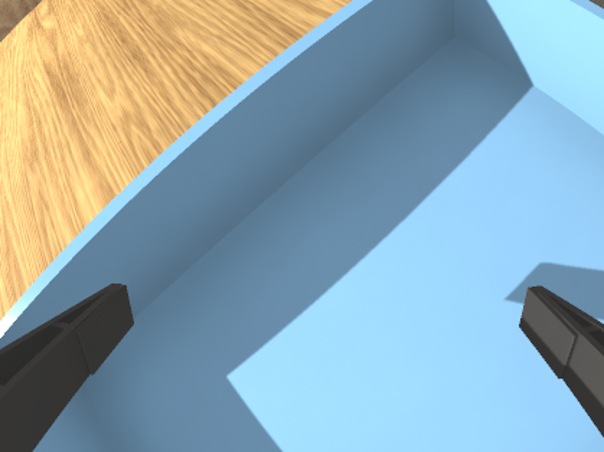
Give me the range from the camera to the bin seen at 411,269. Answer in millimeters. The bin seen at 411,269 sits about 151 millimeters away.
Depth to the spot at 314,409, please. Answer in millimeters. Close to 143 millimeters.
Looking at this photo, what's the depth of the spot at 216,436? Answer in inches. Roughly 5.9 inches from the viewpoint.
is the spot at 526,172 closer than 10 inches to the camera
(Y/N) Y.
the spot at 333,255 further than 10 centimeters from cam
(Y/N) Y.
